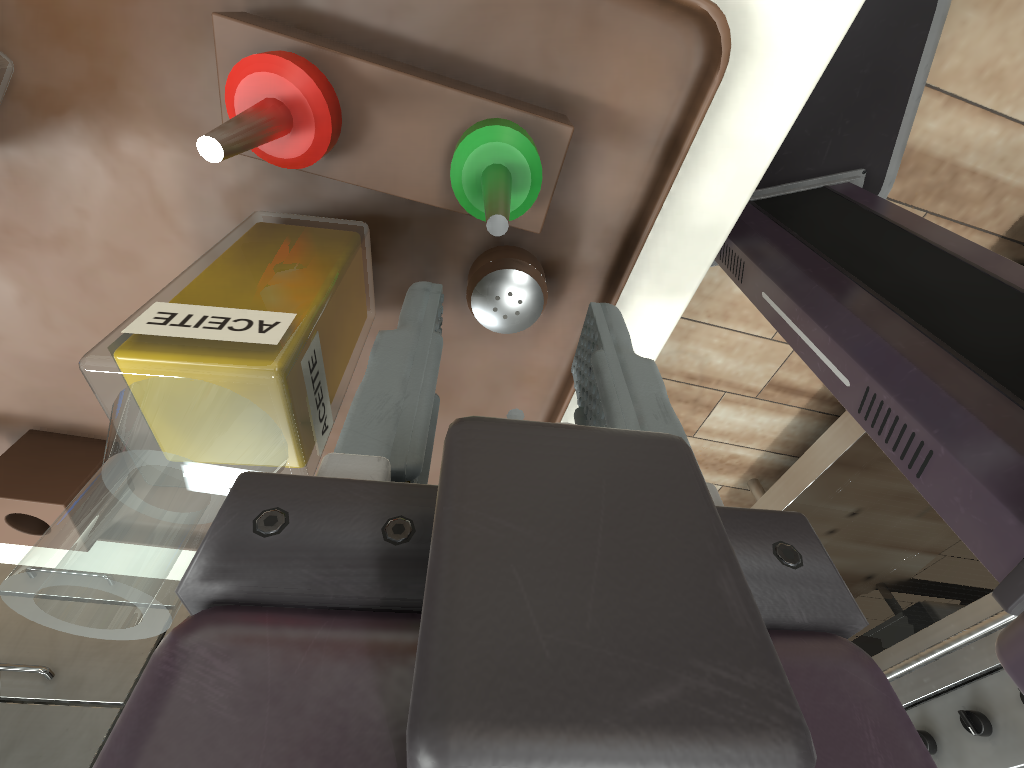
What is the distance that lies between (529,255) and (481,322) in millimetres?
32

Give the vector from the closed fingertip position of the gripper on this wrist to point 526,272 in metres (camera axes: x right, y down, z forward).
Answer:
(0.005, -0.022, 0.013)

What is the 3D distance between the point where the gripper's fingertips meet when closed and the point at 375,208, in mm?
69

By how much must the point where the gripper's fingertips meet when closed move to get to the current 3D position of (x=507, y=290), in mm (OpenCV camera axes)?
(-2, -16, 15)

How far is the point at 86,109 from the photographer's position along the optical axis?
148mm

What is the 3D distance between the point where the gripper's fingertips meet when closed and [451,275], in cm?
4.7

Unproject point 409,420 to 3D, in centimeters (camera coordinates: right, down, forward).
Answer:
(-2.2, 0.8, 9.8)

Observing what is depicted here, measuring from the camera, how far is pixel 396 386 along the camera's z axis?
0.105 meters

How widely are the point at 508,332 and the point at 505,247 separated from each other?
0.033 metres

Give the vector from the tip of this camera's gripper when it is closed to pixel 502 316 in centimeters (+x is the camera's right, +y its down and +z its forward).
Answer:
(-0.4, -0.7, 2.1)

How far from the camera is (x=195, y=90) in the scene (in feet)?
0.477

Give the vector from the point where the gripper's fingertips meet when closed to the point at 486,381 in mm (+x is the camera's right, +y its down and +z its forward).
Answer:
(-12, 18, 66)

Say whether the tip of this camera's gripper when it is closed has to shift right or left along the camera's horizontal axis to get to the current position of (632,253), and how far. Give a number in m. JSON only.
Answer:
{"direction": "right", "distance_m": 0.045}

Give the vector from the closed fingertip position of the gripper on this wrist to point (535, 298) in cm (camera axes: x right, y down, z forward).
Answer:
(0.9, -1.3, 1.8)

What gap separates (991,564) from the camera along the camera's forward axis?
1.194ft

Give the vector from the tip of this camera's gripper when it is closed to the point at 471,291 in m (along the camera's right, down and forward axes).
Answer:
(-0.015, -0.016, 0.018)

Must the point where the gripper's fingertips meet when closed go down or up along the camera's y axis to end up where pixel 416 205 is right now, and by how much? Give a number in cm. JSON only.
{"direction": "up", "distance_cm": 4.7}

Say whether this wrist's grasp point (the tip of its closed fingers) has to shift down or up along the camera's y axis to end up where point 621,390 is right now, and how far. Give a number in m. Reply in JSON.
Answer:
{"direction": "down", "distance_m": 0.021}

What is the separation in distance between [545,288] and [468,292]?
0.097 feet

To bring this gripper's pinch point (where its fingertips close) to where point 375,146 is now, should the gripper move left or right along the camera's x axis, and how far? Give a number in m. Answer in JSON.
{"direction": "left", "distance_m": 0.041}
